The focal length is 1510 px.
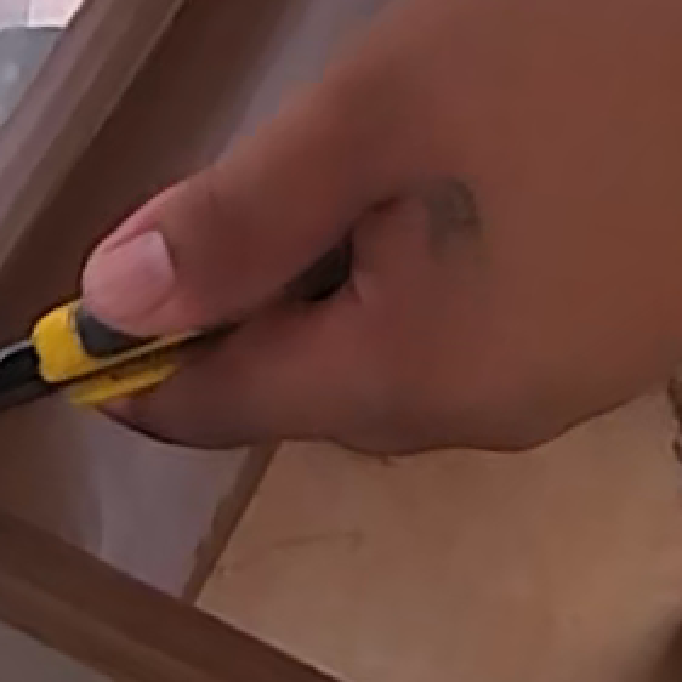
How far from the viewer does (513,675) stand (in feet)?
2.229

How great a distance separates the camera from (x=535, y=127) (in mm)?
226

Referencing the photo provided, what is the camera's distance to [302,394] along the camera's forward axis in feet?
0.856

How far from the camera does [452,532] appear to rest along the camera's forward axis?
707mm

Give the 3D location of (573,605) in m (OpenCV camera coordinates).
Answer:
(0.106, 0.121, 0.695)

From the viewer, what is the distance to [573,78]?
0.226 m

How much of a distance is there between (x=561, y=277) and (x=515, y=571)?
488 millimetres

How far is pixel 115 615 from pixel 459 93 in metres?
0.113

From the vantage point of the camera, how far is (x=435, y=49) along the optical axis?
235 mm

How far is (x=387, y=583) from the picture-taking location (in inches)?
27.39

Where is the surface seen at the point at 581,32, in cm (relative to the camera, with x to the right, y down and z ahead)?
(3.5, -4.5, 22.8)

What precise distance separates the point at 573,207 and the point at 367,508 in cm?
49.6

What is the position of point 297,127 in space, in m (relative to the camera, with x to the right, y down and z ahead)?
(-0.007, -0.034, 0.242)

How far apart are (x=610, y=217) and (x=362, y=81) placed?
4.4 centimetres

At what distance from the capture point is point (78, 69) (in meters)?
0.311

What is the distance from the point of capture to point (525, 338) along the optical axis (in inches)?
9.19
